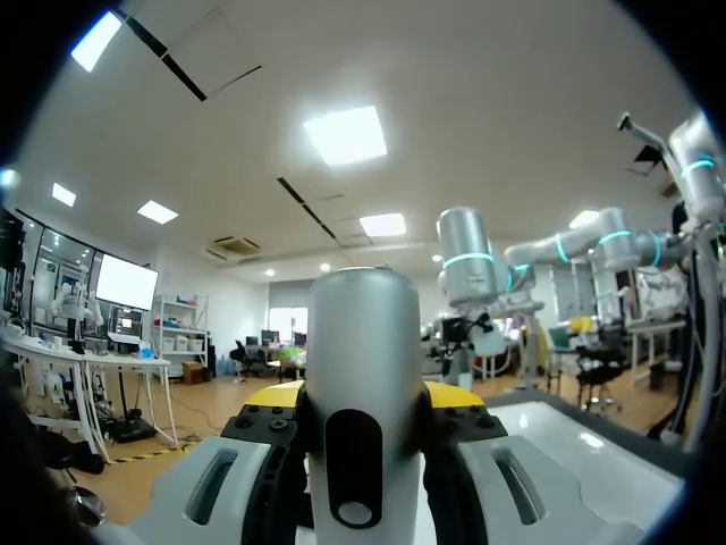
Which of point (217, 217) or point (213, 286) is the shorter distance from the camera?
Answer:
Point (217, 217)
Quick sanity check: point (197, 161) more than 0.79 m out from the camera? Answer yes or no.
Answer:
Yes
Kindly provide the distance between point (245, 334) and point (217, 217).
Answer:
3.65 m
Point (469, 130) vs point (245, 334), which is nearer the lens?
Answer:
Point (469, 130)
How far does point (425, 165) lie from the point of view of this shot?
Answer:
2.25 m
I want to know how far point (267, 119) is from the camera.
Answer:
1.53 m
